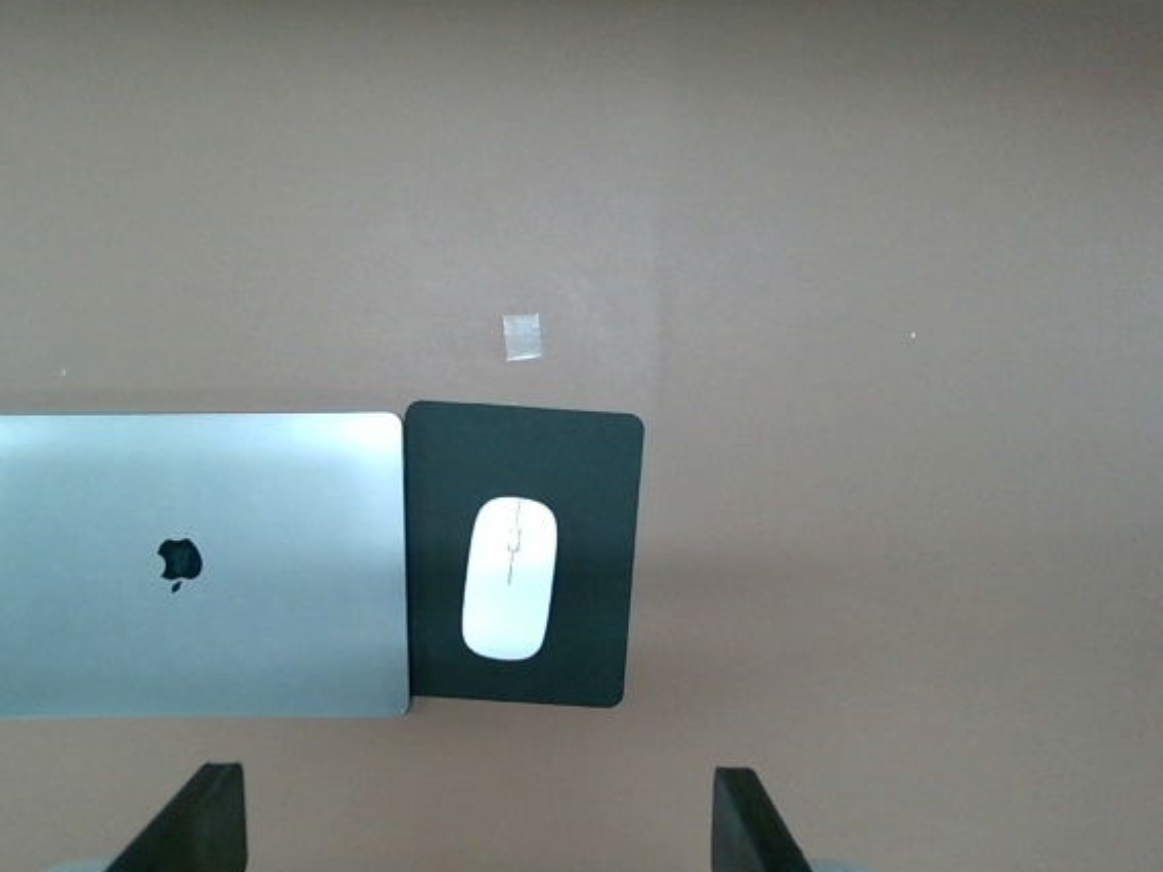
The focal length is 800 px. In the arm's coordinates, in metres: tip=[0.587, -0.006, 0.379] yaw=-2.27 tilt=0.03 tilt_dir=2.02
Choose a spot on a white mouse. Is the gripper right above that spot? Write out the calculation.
White mouse: pixel (512, 539)
Where the gripper would land: (523, 513)
Offset right in the image ≈ -0.007 m
Offset up in the image ≈ -0.016 m
Image right, in the arm's axes = (cos(yaw), sin(yaw)) = (cos(-2.27), sin(-2.27)) = (-0.644, -0.765)
Image up, in the arm's axes = (-sin(yaw), cos(yaw)) = (0.765, -0.644)
Move = offset right * image right + offset up * image up = -0.007 * (-0.644, -0.765) + (-0.016) * (0.765, -0.644) = (-0.008, 0.016) m
Goal = tip + move = (0.587, -0.006) + (-0.008, 0.016) = (0.579, 0.010) m
Length of the move = sqrt((-0.008)^2 + 0.016^2) = 0.018 m
Lined up (within 0.02 m)? 0.018 < 0.02, so yes
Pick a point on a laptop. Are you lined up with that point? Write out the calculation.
Laptop: pixel (166, 563)
Where the gripper would land: (523, 513)
Offset right in the image ≈ -0.241 m
Offset up in the image ≈ -0.029 m
Image right, in the arm's axes = (cos(yaw), sin(yaw)) = (cos(-2.27), sin(-2.27)) = (-0.644, -0.765)
Image up, in the arm's axes = (-sin(yaw), cos(yaw)) = (0.765, -0.644)
Move = offset right * image right + offset up * image up = -0.241 * (-0.644, -0.765) + (-0.029) * (0.765, -0.644) = (0.133, 0.203) m
Goal = tip + move = (0.587, -0.006) + (0.133, 0.203) = (0.720, 0.197) m
Length of the move = sqrt(0.133^2 + 0.203^2) = 0.243 m
Lined up (within 0.02 m)? 0.243 >= 0.02, so no
